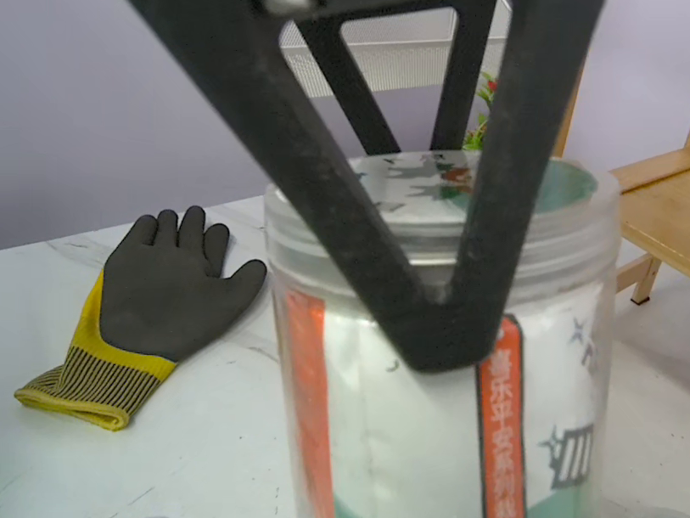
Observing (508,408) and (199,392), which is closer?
(508,408)

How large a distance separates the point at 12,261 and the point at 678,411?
0.577m

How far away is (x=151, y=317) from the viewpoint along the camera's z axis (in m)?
0.483

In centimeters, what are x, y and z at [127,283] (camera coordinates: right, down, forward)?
(-17.0, 1.6, 50.5)

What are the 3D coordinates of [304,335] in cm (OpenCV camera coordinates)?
(-0.7, 1.4, 12.4)

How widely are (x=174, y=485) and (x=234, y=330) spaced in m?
0.135

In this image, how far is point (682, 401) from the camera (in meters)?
0.436

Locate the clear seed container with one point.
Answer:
(434, 471)

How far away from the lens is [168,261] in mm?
516

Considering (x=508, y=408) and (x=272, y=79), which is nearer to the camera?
(x=272, y=79)

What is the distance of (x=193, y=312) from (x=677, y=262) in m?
0.359

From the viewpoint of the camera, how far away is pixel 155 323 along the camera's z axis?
1.570 feet

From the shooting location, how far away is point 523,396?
112 millimetres

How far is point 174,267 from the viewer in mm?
511

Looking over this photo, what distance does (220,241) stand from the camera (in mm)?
571

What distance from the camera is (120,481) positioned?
38.2cm

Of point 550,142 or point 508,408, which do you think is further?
point 508,408

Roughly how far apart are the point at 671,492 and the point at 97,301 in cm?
44.6
